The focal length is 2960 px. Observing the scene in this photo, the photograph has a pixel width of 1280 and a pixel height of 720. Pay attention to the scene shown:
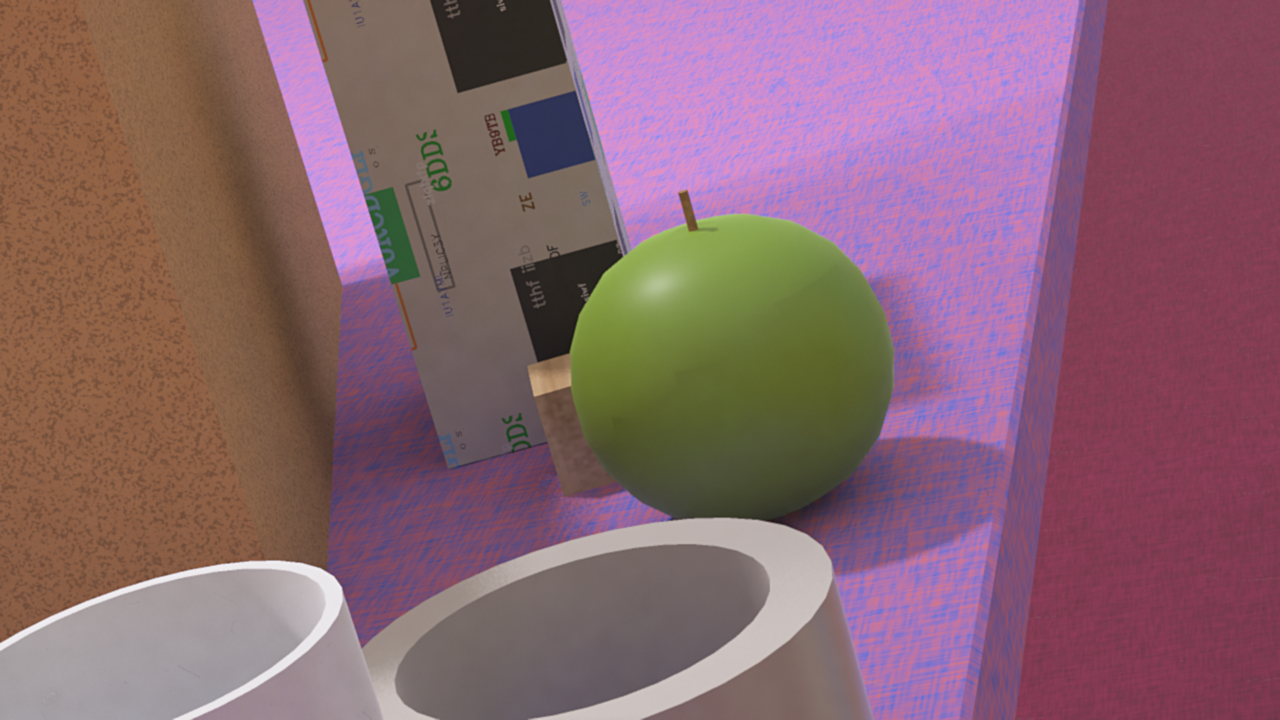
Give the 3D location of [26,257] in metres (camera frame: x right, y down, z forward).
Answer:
(-0.137, -0.023, 0.660)

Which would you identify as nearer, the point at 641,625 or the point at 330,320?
the point at 641,625

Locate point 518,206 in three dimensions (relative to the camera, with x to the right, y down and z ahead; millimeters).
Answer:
(-34, -43, 824)

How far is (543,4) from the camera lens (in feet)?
2.65

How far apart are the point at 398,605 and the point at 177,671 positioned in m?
0.20

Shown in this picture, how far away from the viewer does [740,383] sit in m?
0.70

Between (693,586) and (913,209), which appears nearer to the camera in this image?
(693,586)

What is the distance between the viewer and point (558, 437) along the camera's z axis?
0.79m

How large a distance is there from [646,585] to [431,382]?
236 millimetres

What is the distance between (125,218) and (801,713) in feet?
0.68

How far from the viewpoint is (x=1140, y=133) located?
414.1 cm

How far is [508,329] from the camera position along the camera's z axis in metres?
0.83

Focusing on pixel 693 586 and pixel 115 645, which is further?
pixel 693 586

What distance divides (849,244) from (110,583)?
1.119 ft

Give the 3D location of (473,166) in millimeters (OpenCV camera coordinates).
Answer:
(-46, -54, 820)

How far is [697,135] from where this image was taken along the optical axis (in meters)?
1.15

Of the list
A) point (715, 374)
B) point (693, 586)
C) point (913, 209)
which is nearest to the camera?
point (693, 586)

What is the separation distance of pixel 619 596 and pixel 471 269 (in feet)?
0.75

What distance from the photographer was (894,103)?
1114 millimetres

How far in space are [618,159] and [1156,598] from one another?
1626 millimetres

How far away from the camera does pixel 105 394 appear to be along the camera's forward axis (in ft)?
2.20

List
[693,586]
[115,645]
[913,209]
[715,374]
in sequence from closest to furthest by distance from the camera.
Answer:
[115,645], [693,586], [715,374], [913,209]

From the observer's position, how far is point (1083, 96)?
110.9 centimetres
